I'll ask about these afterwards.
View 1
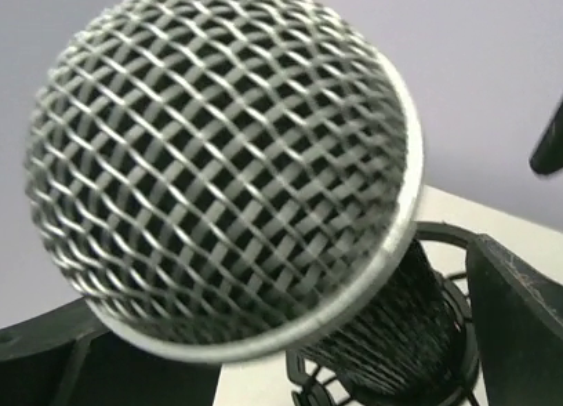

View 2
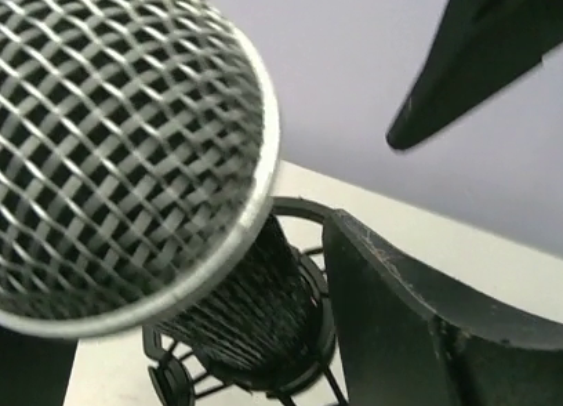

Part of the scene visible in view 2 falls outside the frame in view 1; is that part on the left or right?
right
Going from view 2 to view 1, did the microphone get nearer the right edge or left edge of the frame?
right edge
